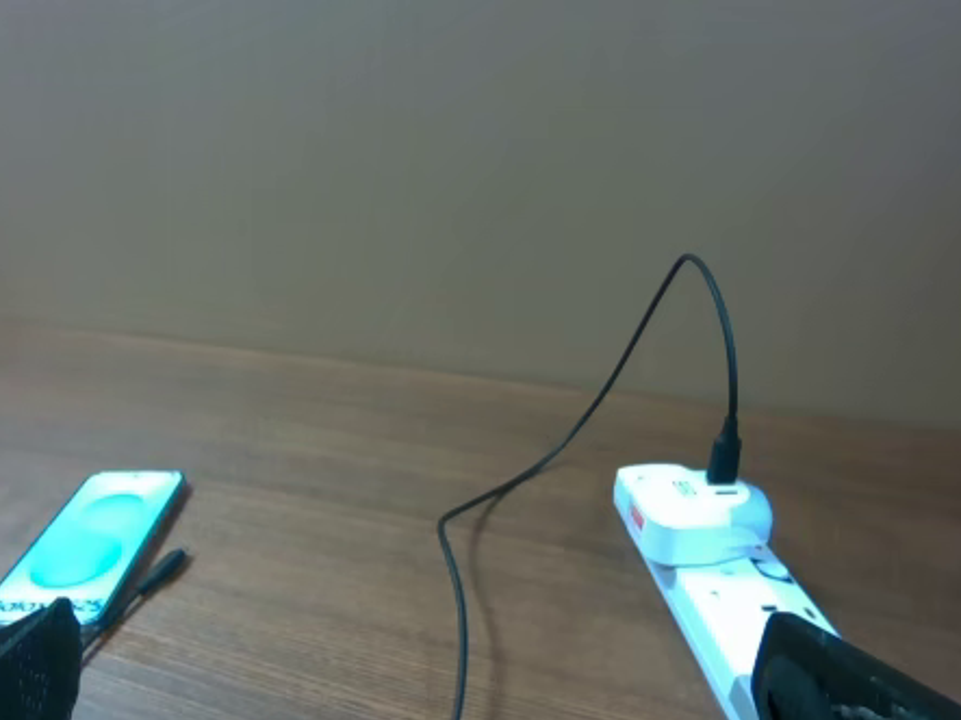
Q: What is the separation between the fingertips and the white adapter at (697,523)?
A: 11.6 inches.
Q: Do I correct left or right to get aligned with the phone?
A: Left.
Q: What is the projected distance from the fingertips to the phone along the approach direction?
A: 9.6 inches.
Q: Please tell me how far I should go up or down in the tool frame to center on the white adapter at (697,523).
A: Down 5.4 inches.
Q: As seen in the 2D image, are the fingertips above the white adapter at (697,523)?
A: No.
